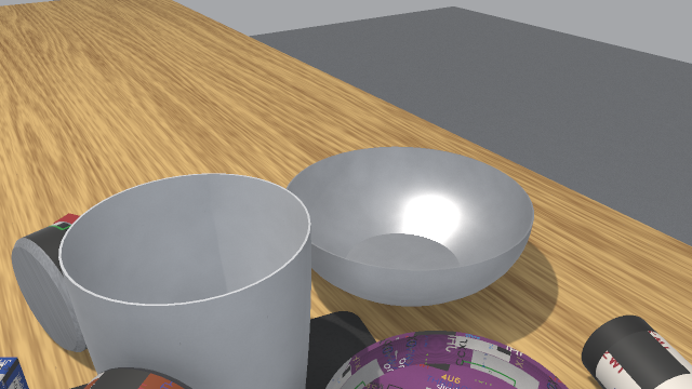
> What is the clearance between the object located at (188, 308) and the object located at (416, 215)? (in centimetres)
2.2
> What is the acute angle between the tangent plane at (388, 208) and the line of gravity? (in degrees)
52
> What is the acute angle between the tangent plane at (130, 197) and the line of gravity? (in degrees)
1
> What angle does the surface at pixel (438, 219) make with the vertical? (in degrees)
53
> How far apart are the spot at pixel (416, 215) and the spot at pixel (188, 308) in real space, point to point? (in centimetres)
30.1
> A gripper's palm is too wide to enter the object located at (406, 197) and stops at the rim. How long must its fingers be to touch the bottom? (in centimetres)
6.4
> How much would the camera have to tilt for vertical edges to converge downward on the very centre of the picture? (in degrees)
61
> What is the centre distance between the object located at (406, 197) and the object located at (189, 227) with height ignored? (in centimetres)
18.1
